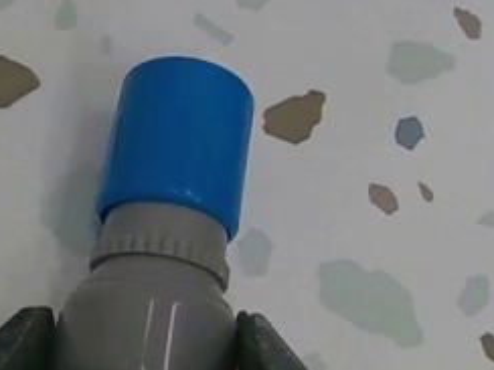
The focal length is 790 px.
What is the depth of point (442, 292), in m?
0.185
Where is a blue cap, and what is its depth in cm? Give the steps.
Position in the image: (181, 132)
Edges: (112, 133), (246, 153)
Span in the image = √((246 − 112)² + (153 − 133)²) = 135 px
Real span ≈ 2.6 cm
Depth = focal length × real span ÷ span in the image = 790 × 2.6 ÷ 135 = 15.2 cm
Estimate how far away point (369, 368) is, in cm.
17.3
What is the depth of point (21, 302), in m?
0.155
